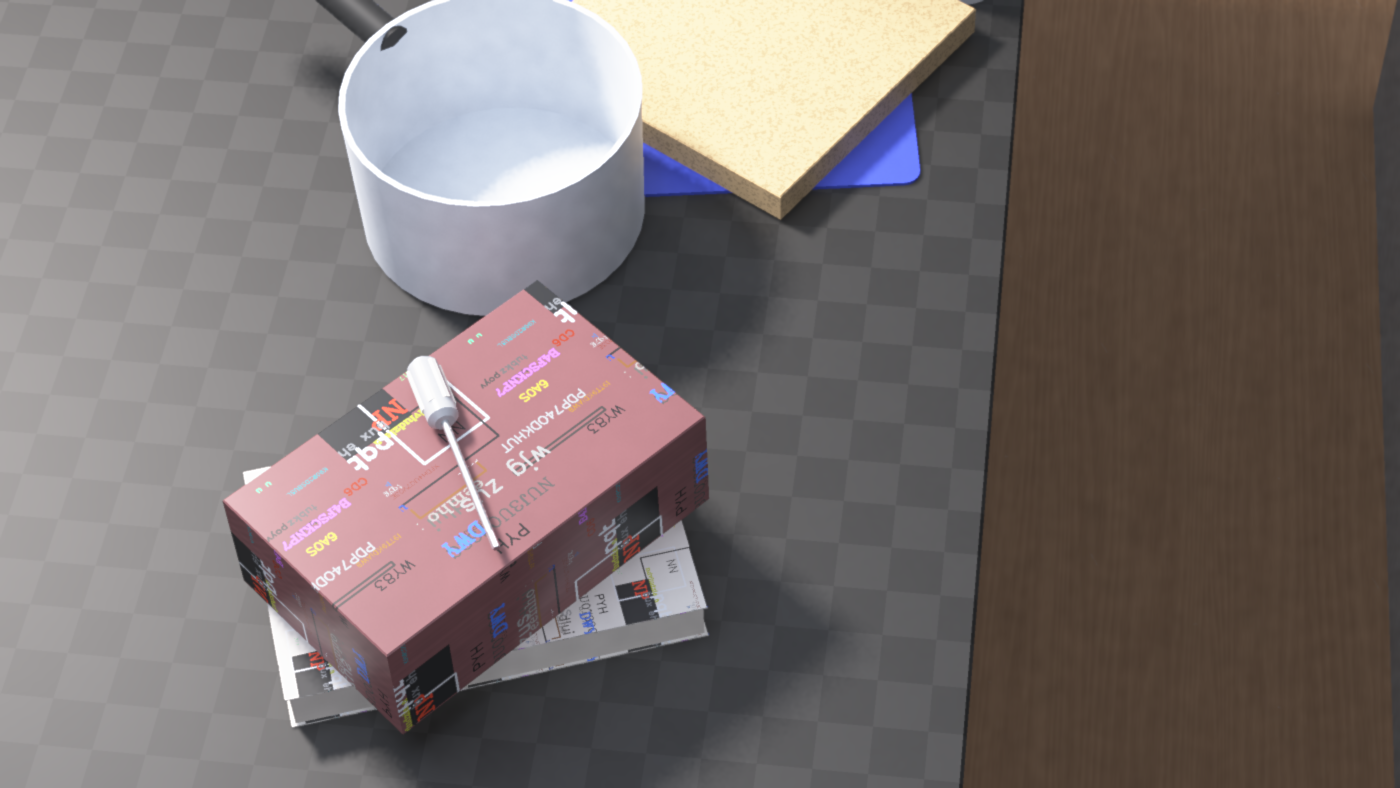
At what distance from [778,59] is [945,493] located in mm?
323

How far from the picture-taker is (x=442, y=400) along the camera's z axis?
4.680 ft

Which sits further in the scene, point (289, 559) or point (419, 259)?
point (419, 259)

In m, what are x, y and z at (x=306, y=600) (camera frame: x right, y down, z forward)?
(-0.195, 0.102, 1.400)

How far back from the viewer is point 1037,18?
9.001ft

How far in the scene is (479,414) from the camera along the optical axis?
4.730 ft

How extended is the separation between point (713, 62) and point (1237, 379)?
0.90m

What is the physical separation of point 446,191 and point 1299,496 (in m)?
0.99

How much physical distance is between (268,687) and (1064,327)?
1.19 m

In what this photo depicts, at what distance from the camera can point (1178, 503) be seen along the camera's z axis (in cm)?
237.3

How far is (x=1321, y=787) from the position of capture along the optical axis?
7.208 ft

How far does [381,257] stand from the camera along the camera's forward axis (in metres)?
1.62

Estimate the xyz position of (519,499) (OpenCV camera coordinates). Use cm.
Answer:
(-9.0, 5.2, 140.7)

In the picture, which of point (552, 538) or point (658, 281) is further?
point (658, 281)

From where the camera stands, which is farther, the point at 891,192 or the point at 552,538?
the point at 891,192

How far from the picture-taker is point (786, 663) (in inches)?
57.34

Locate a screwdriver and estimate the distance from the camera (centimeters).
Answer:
[443,417], 142.4 centimeters

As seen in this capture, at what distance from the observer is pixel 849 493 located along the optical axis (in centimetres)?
152.4
